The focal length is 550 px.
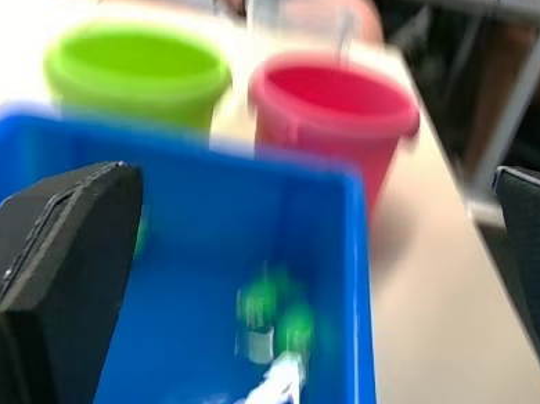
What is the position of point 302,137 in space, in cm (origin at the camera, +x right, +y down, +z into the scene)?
(1.8, -3.7, 31.0)

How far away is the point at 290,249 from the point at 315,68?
151 mm

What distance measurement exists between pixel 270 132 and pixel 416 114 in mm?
96

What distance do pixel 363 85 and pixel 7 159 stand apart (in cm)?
24.4

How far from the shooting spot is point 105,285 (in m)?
0.081

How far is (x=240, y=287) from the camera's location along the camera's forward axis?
304 mm

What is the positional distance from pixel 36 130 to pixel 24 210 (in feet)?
0.770

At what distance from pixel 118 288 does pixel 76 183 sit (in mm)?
19

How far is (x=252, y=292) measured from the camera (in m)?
0.293

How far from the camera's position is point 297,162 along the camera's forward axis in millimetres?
285

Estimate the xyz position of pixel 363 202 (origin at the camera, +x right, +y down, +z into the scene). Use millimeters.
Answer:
(46, 0, 270)

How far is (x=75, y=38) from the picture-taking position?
1.147 feet

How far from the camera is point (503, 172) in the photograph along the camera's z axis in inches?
3.91

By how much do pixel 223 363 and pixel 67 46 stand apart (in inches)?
8.60

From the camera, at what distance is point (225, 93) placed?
334mm

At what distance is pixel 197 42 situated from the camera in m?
0.393

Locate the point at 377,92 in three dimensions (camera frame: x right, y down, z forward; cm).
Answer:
(8.1, -8.3, 40.1)

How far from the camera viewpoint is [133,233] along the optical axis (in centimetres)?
9.7
